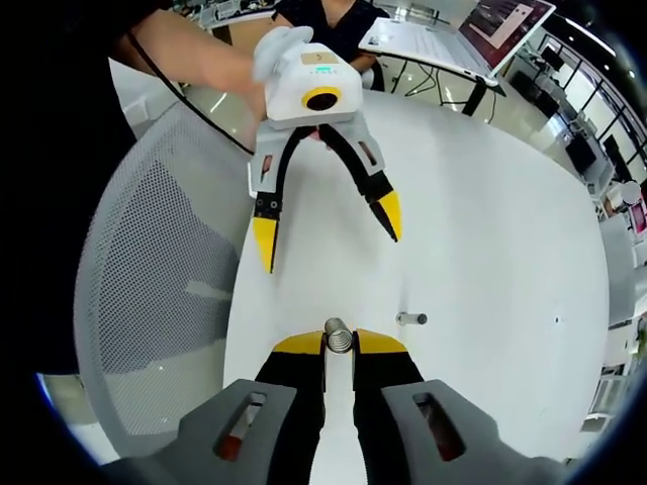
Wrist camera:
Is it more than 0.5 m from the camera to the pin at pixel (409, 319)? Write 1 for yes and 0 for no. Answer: 0
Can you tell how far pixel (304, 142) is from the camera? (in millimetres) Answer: 329 mm
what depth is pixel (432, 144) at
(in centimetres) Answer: 34.3 cm
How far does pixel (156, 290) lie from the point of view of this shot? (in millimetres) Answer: 168 mm
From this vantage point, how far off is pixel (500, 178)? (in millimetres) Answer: 329 mm
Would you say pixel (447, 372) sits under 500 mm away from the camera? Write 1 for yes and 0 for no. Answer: 1
